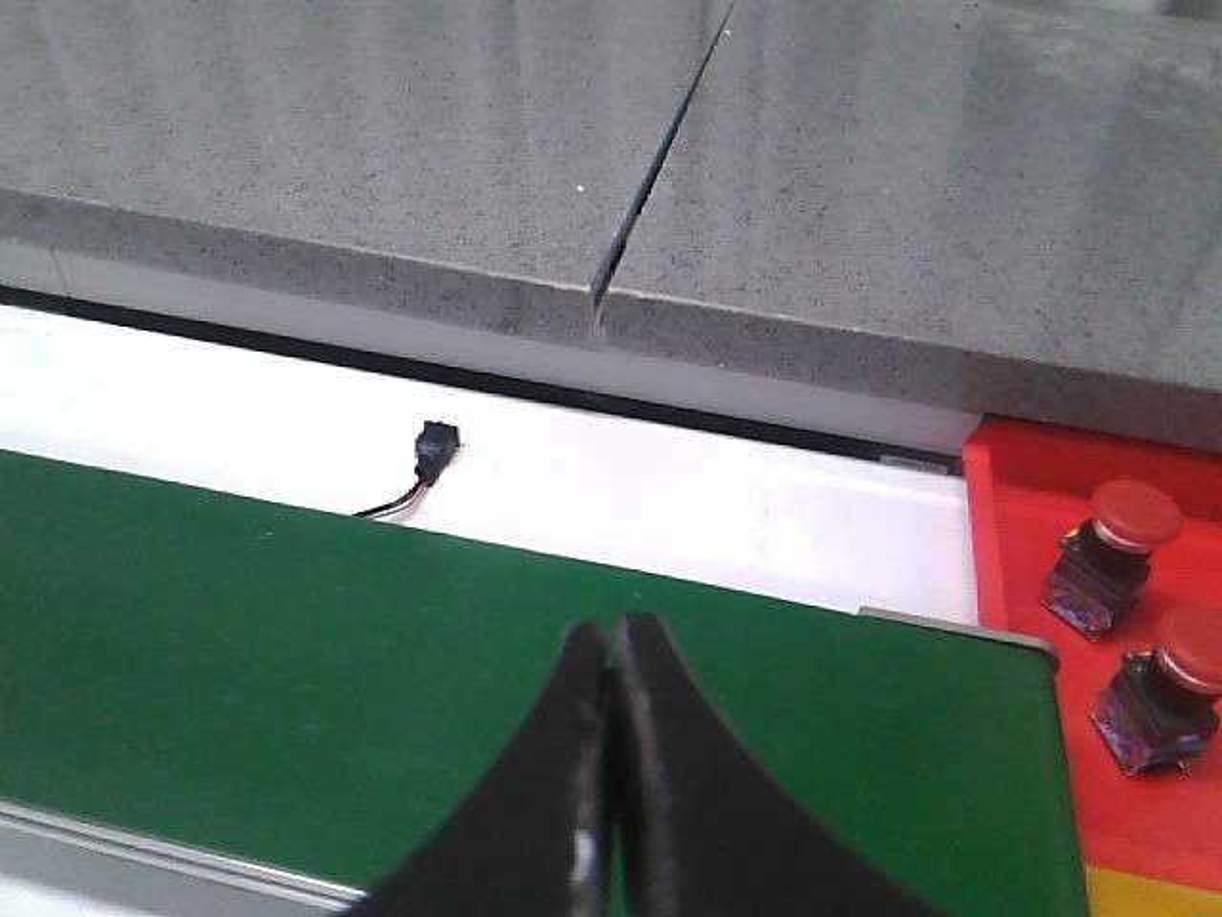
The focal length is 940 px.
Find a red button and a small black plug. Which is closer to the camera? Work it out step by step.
Red button: at (1138, 514), depth ≈ 42.2 cm
Small black plug: at (440, 438), depth ≈ 53.8 cm
Depths: 42.2 < 53.8
Closer: red button
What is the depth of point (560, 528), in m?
0.508
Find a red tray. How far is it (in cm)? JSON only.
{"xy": [1033, 472], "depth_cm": 53.0}
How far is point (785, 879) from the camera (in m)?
0.063
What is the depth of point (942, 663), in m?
0.369
